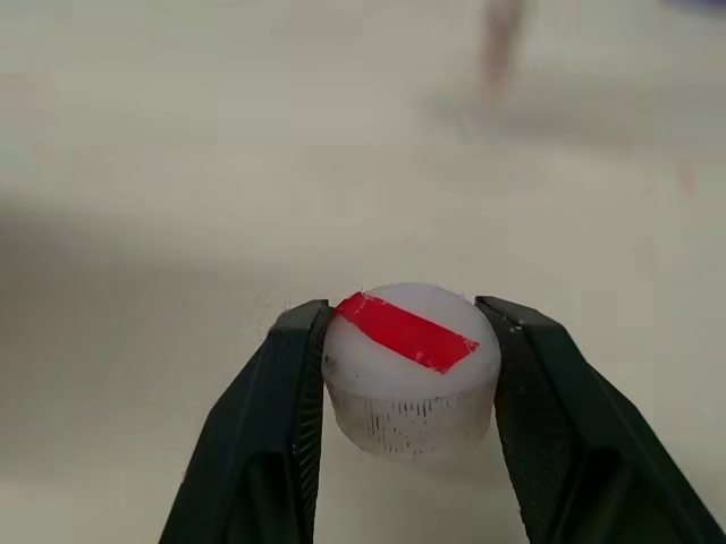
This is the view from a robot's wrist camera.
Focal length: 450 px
* **the white cap at (412,366) observed depth (inches):** 2.9
* **the spot at pixel (294,419) depth from viewpoint (inches):** 2.4
* **the spot at pixel (529,326) depth estimate (inches):** 3.0
* **d(the spot at pixel (227,392), the white cap at (412,366)) (inches):** 1.2
* **viewer distance to the spot at pixel (373,342) (inches):** 3.1
* **distance camera to the spot at pixel (227,392) (inches):** 2.6
